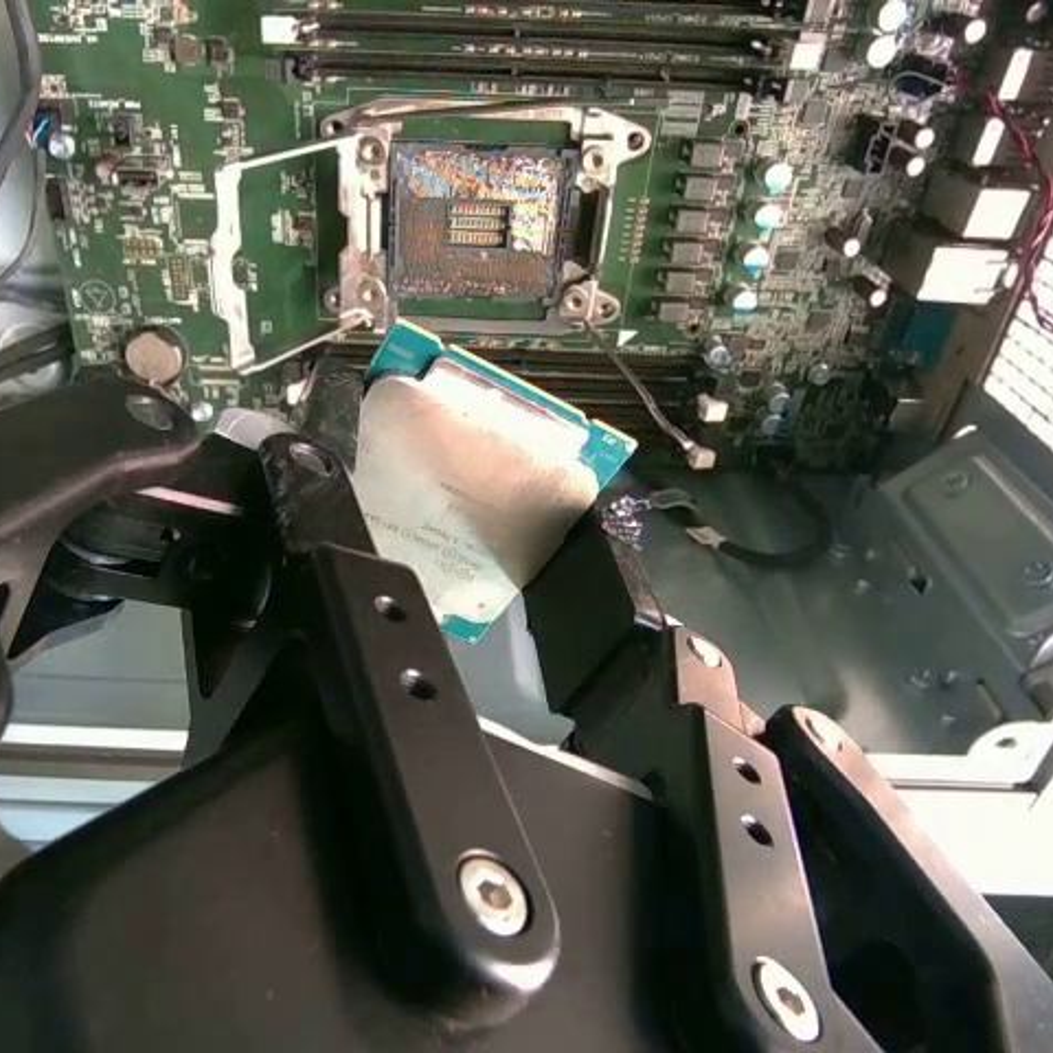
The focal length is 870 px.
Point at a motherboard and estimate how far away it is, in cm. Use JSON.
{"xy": [676, 187], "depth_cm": 27.7}
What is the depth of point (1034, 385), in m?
0.255
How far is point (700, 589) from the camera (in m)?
0.288
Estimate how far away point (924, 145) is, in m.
0.262
